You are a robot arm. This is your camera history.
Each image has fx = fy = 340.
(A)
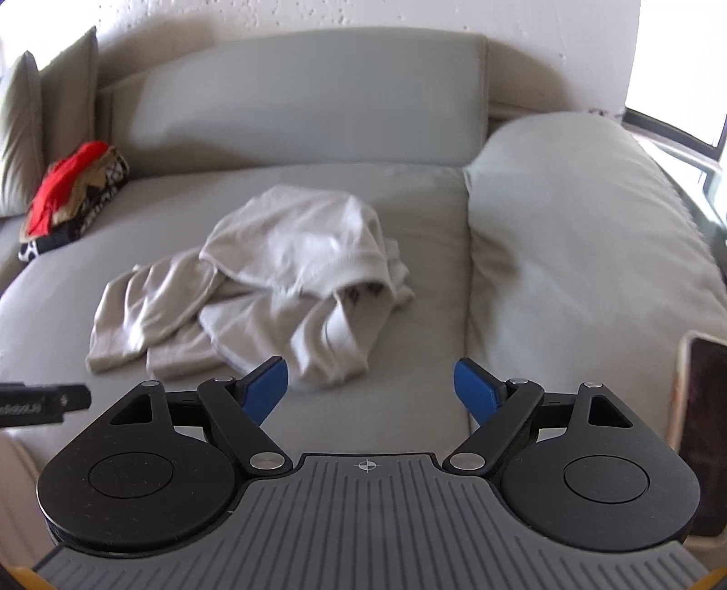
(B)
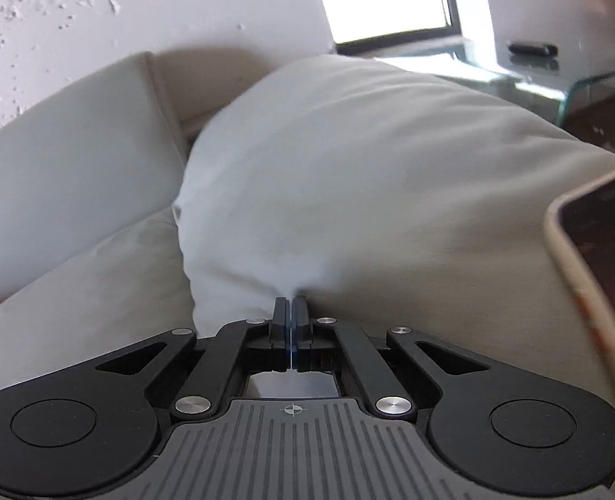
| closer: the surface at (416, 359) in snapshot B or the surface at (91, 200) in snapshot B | the surface at (416, 359) in snapshot B |
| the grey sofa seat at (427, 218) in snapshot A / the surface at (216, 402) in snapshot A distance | 397mm |
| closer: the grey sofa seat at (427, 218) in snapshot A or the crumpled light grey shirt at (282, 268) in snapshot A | the crumpled light grey shirt |
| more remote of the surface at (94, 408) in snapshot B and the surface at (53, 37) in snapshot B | the surface at (53, 37) in snapshot B |
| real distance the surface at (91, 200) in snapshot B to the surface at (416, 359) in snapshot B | 472mm |
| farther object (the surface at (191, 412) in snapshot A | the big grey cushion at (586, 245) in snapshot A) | the big grey cushion at (586, 245) in snapshot A |
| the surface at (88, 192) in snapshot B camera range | 401mm |
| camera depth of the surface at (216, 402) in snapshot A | 79mm |
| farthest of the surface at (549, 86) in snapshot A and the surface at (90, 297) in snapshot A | the surface at (549, 86) in snapshot A |
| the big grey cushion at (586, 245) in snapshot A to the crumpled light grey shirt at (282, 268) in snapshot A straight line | 282mm |
